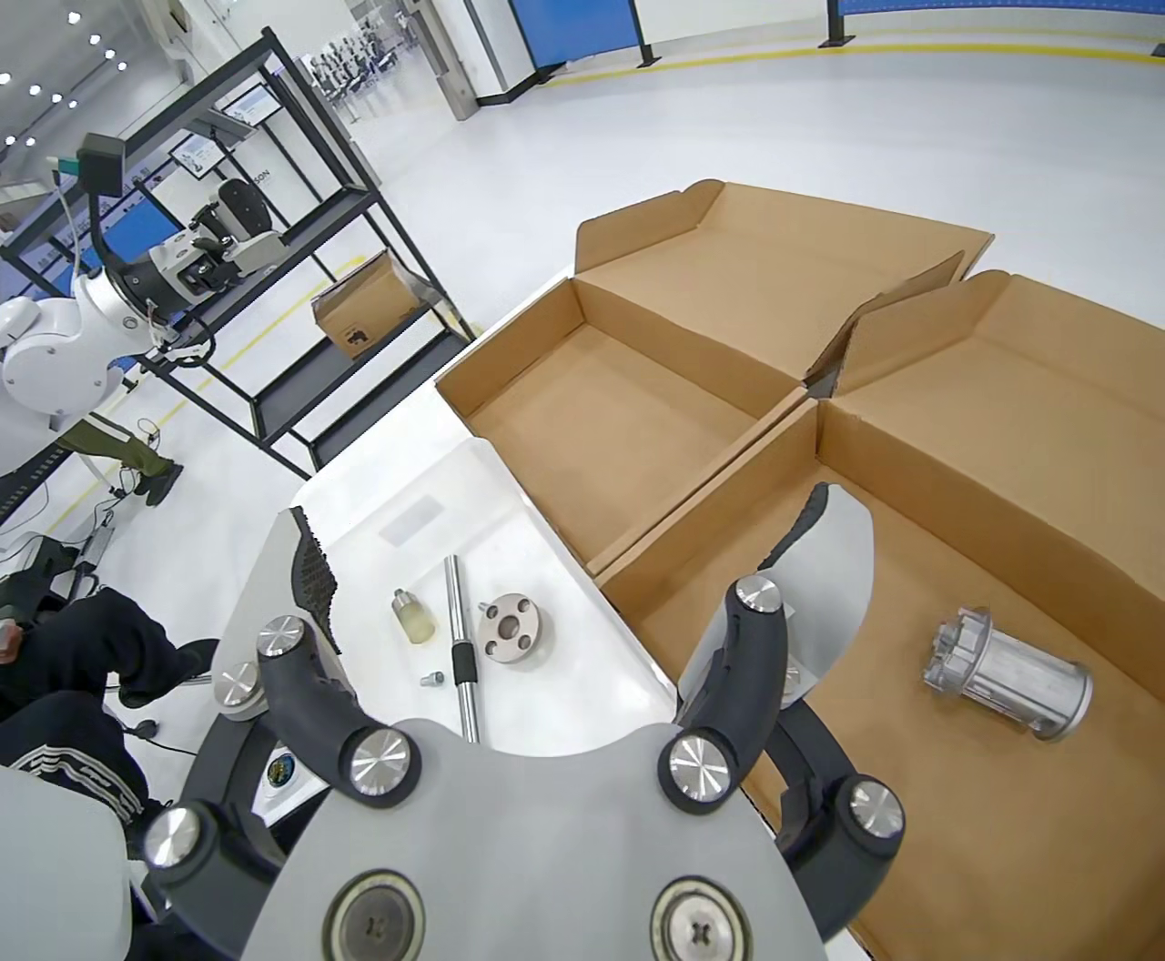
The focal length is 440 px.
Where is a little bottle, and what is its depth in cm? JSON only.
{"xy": [411, 617], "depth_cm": 41.5}
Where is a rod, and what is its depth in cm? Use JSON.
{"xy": [460, 636], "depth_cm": 39.6}
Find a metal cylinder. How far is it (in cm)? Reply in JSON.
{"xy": [1008, 684], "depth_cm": 20.7}
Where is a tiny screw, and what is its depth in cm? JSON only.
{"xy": [430, 680], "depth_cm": 38.7}
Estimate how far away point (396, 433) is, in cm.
59.5
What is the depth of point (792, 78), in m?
1.941
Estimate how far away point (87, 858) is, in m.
0.332
